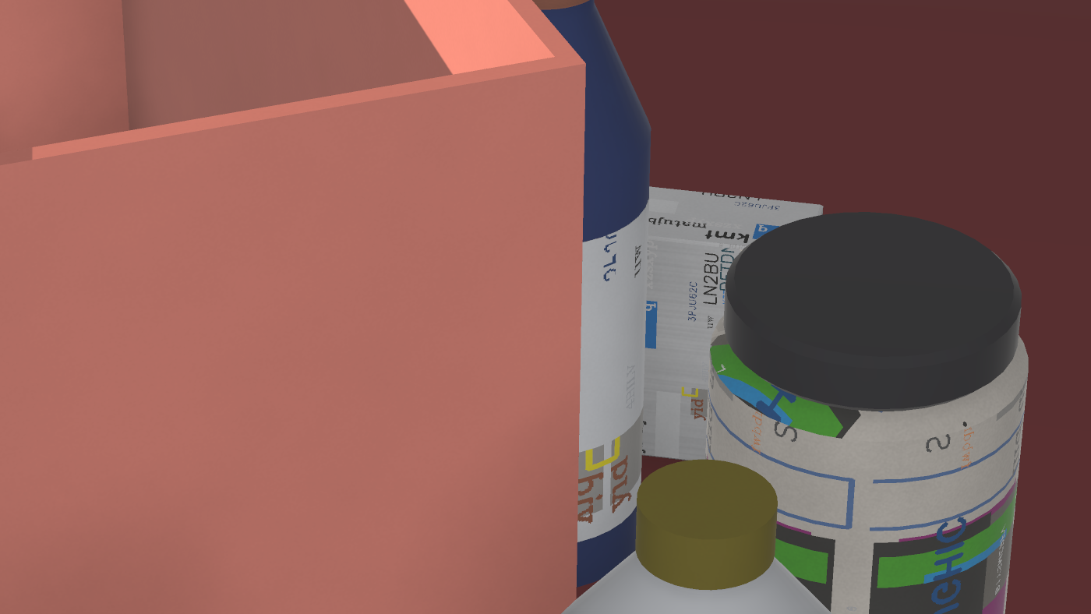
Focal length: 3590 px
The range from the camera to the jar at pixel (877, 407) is 32.6 inches.
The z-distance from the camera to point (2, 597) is 30.3 inches.
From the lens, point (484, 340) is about 30.9 inches away.
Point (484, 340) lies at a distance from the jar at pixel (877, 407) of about 4.0 inches.
